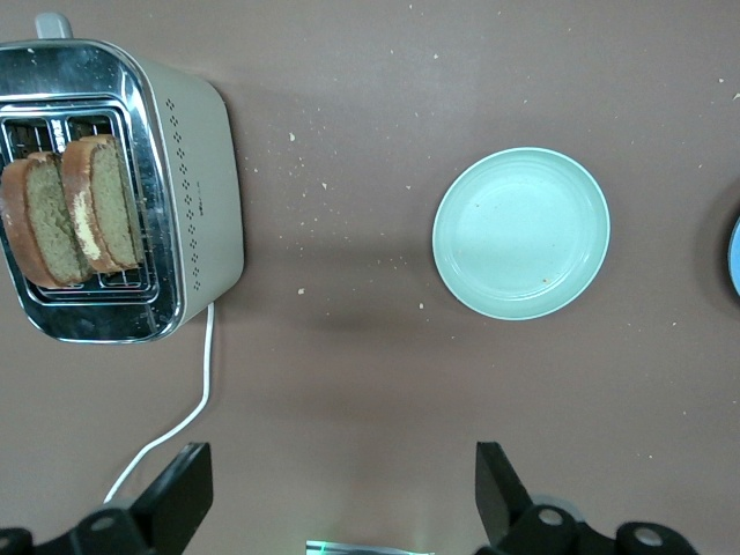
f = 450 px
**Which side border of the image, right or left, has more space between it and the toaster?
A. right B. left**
A. right

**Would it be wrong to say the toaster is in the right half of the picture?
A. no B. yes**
B. yes

